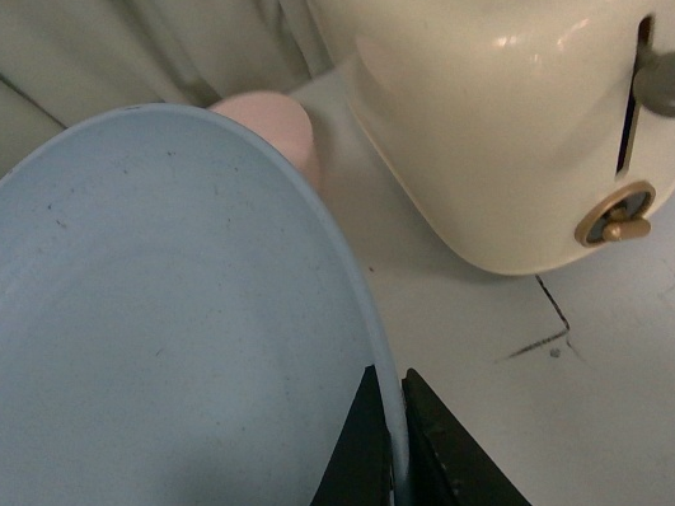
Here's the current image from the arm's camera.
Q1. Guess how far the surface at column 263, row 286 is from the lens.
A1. around 129 millimetres

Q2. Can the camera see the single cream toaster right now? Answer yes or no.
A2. yes

